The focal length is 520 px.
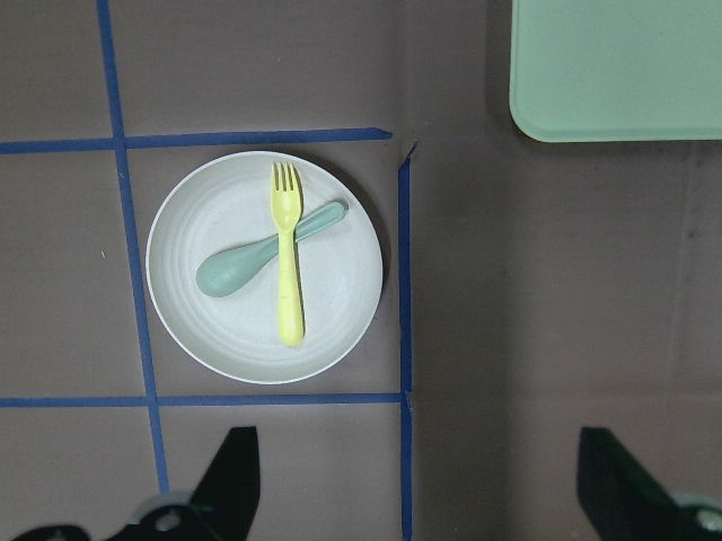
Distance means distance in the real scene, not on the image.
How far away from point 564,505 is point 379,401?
0.210m

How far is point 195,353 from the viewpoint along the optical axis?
0.469 metres

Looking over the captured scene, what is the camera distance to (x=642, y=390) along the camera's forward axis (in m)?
0.482

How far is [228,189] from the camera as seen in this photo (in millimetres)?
449

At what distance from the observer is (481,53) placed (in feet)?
1.392

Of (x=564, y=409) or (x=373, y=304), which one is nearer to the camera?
(x=373, y=304)

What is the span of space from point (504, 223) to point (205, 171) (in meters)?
0.257

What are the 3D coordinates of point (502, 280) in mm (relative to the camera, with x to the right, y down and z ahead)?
(121, 9, 463)

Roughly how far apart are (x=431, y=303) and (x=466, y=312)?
33mm

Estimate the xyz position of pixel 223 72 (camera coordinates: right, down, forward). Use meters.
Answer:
(-0.118, -0.163, 0.432)

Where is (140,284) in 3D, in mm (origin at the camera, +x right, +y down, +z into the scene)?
(-204, 14, 473)

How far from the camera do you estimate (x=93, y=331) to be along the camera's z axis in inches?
18.96

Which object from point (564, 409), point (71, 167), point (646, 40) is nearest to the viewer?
point (646, 40)

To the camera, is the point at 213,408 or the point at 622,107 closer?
the point at 622,107

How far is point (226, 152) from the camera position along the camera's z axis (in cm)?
44.7

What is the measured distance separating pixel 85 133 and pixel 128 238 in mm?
95

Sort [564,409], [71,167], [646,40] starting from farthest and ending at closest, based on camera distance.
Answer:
[564,409] → [71,167] → [646,40]

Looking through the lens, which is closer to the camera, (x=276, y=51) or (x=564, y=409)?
(x=276, y=51)

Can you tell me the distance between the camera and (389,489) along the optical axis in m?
0.508

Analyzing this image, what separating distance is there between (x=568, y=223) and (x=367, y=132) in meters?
0.190

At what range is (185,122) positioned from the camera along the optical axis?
441 mm

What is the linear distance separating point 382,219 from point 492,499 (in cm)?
29.5

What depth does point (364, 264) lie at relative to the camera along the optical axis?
461 mm
